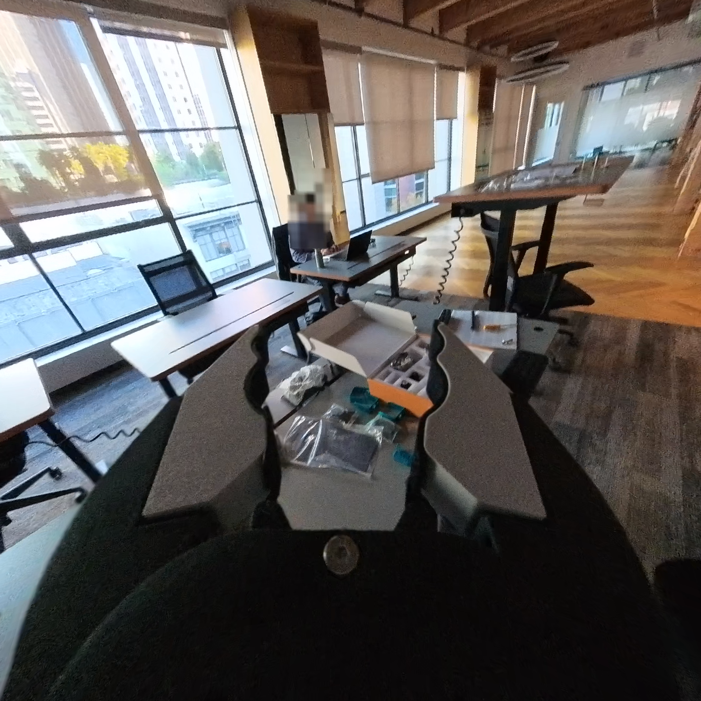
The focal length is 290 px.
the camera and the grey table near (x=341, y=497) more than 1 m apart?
no
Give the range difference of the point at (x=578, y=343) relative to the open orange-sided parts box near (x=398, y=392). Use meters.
around 1.33 m
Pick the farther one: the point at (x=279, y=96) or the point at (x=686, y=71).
the point at (x=686, y=71)
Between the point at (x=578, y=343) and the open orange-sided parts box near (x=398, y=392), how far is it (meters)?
around 2.07 m
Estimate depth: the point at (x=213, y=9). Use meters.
around 2.82 m
